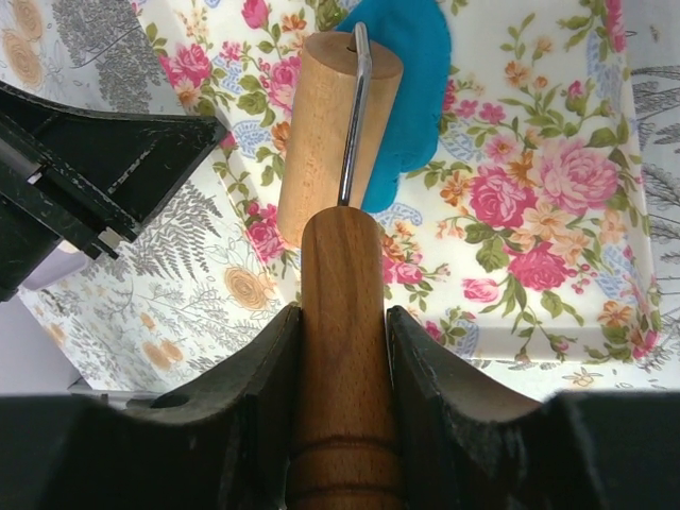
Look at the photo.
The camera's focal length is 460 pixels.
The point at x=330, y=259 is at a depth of 5.6 in.
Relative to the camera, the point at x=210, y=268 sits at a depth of 14.3 in.
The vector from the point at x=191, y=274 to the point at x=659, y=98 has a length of 13.1 in.
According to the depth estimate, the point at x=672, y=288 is 7.7 in from the camera.
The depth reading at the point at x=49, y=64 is 13.1 in.
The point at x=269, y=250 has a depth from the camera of 12.0 in.
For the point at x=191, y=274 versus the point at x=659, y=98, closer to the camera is the point at x=659, y=98.
